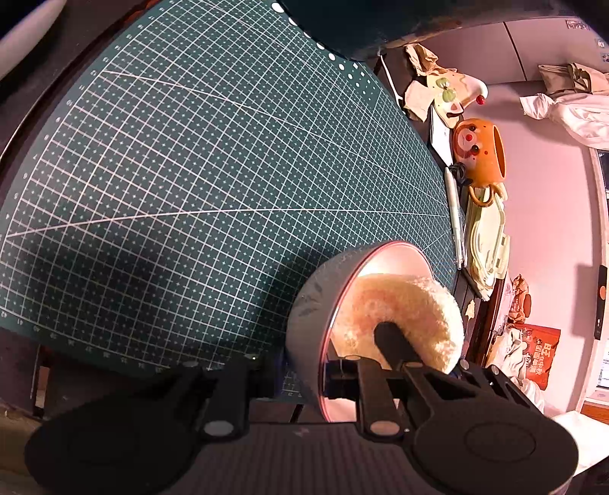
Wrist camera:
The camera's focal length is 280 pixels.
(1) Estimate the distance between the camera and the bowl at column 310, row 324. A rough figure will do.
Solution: about 5 inches
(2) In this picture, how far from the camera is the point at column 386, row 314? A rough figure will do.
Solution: about 6 inches
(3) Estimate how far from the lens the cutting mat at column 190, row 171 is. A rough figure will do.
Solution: about 5 inches
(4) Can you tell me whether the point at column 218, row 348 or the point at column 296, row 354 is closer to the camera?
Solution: the point at column 296, row 354
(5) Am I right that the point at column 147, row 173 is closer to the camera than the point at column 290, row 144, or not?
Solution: yes
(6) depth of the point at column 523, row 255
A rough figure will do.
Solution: about 39 inches
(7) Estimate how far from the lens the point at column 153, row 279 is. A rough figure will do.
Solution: about 5 inches
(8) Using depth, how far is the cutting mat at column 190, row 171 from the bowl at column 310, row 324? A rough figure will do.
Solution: about 4 inches
